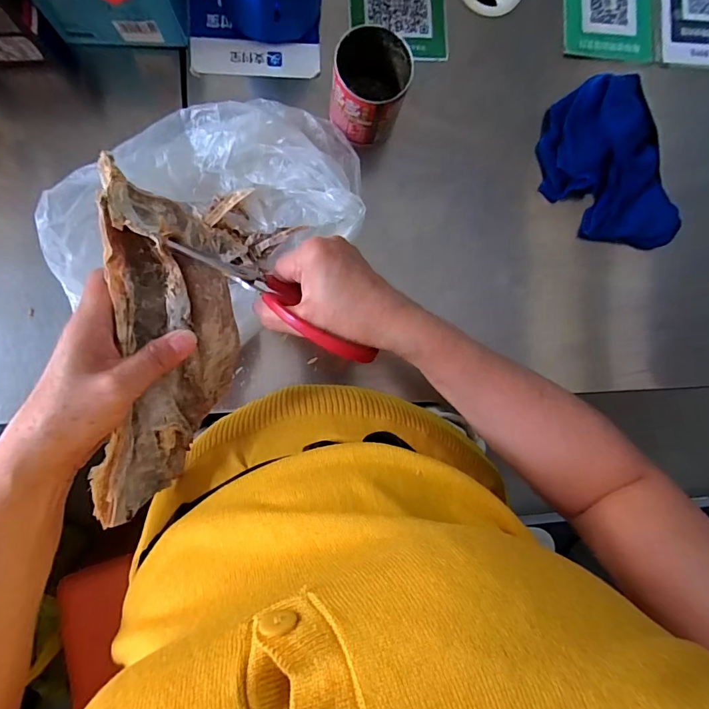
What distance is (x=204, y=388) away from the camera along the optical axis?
1.015 feet

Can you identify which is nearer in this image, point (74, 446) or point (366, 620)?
point (366, 620)

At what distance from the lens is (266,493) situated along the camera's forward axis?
24.6 cm

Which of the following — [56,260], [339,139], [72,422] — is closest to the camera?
[72,422]

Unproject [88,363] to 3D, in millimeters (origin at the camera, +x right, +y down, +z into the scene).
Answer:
(-152, 5, 247)

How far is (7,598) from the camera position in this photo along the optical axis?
0.770ft

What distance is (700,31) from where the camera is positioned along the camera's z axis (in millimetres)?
467

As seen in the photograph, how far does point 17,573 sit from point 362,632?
219 millimetres

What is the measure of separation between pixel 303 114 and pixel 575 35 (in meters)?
0.303

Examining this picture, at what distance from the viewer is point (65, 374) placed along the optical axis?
243 mm

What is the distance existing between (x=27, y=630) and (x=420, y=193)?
448 mm

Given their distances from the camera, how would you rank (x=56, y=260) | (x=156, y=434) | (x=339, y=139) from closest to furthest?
(x=156, y=434) → (x=56, y=260) → (x=339, y=139)

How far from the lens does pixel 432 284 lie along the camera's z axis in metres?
0.416

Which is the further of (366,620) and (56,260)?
(56,260)

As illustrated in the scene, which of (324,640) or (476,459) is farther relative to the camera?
(476,459)

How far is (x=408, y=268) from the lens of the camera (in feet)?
1.368

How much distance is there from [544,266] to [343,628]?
6.958 feet

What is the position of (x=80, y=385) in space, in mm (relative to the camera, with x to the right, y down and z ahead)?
(-154, 17, 242)

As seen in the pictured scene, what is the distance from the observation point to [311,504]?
0.766 feet

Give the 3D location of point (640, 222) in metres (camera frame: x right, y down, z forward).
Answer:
(0.293, -0.135, 0.442)

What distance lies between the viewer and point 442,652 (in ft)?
0.428

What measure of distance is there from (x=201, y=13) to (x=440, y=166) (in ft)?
0.872

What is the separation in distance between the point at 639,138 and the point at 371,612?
0.496m
